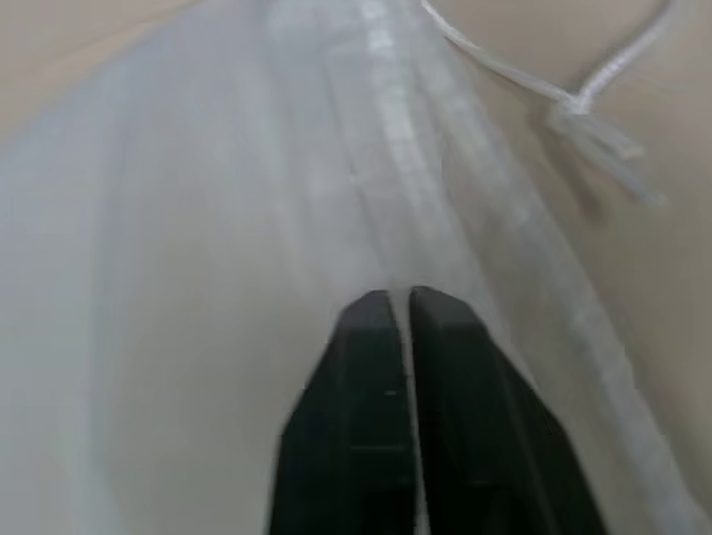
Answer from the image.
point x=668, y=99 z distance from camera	0.120 m
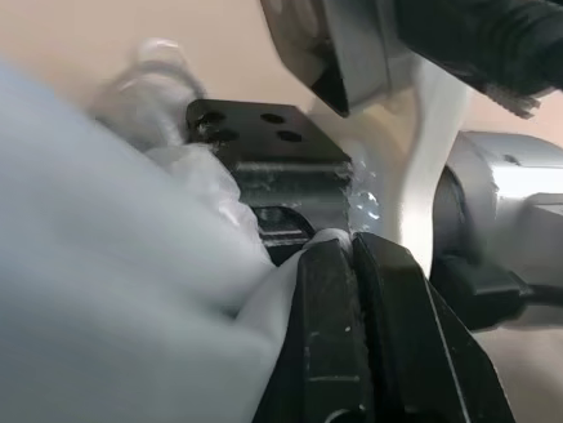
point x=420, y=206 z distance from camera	0.125 m
